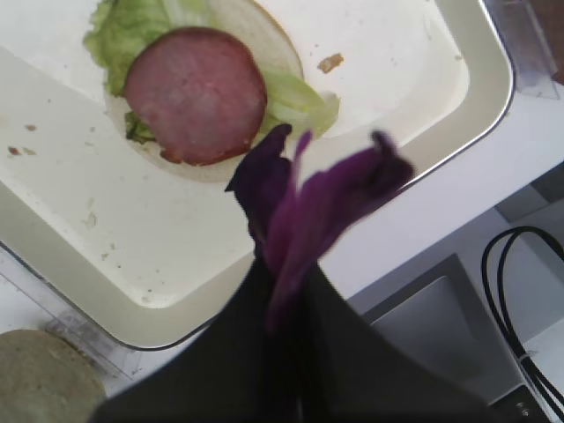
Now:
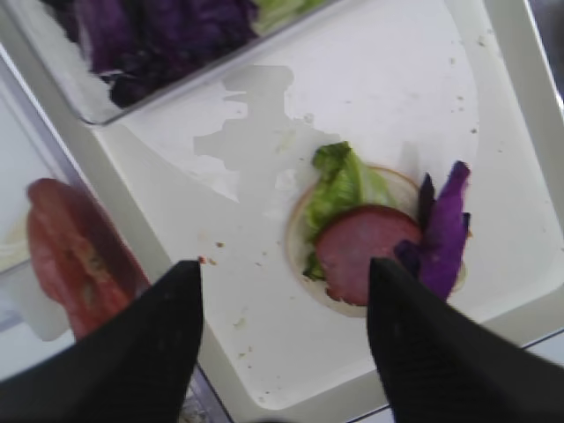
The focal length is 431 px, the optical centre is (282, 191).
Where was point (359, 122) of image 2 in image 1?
out of view
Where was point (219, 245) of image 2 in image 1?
[31, 128]
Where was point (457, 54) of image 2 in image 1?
out of view
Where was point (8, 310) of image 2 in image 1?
out of view
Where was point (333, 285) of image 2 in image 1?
[166, 145]
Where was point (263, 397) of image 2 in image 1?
[146, 297]
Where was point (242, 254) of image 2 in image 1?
[64, 134]
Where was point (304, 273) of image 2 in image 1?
[128, 137]
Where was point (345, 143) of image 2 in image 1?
out of view
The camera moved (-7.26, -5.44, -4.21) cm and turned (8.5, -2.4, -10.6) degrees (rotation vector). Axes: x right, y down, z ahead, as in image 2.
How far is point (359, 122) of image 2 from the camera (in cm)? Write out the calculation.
In image 1: out of view, so can't triangulate
Depth ≈ 25.4 cm
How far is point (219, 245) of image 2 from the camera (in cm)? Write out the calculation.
In image 1: (31, 128)
Lens distortion: small
With the camera's turn undone = (31, 128) rotated by (-8.5, 2.4, 10.6) degrees = (68, 151)
Disparity in x = 68 - 219 = -151 px
Pixels from centre = 68 - 282 = -214 px
Depth = (focal length · move right - pixels from centre · move ahead) / disparity = (431 · (-7.26) - (-214) · (-4.21)) / (-151) = (-3129.06 - 900.94) / (-151) = -4030 / (-151) = 26.7 cm
